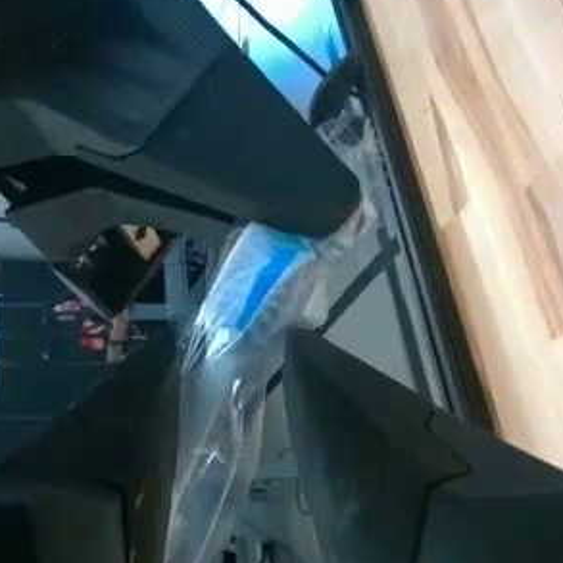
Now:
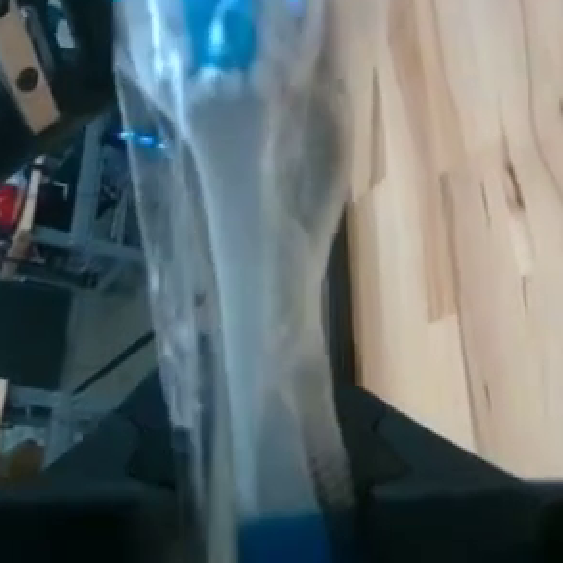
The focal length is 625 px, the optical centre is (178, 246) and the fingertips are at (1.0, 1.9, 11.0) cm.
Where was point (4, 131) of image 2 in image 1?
[121, 256]
